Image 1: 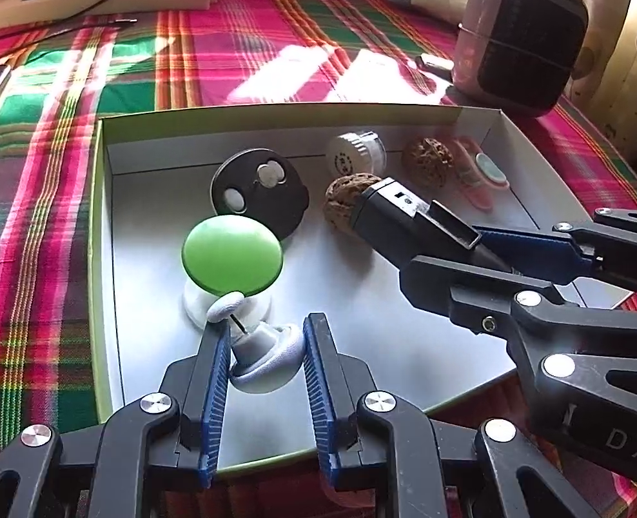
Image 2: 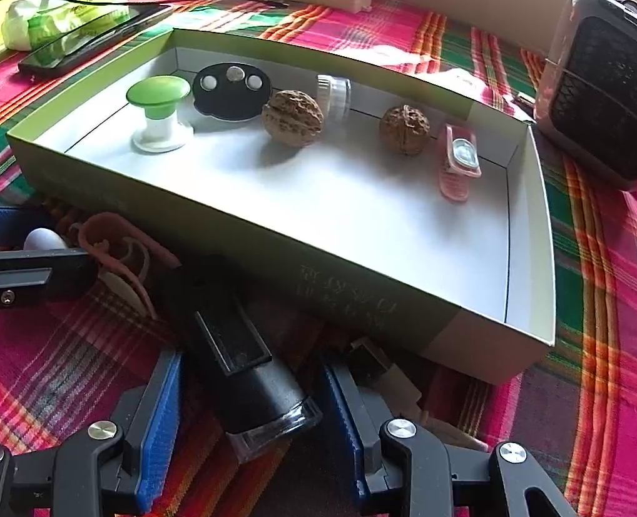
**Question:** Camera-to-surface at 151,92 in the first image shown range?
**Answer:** about 22.1 cm

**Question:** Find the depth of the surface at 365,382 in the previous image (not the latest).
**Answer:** about 9.3 cm

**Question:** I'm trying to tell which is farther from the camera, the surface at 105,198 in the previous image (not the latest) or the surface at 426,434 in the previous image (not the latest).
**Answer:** the surface at 105,198 in the previous image (not the latest)

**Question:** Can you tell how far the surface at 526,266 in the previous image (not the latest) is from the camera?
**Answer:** about 13.6 cm

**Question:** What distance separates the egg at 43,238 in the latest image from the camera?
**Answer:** about 11.6 cm

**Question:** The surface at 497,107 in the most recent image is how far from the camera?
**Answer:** about 28.2 cm

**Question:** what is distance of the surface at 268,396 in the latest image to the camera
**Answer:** about 9.9 cm

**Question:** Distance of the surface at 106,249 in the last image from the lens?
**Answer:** about 13.0 cm

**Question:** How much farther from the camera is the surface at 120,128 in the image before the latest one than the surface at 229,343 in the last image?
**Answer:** 4.7 cm

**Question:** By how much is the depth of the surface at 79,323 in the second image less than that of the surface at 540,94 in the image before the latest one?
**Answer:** 17.0 cm

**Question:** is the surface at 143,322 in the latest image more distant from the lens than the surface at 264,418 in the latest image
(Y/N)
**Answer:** Y

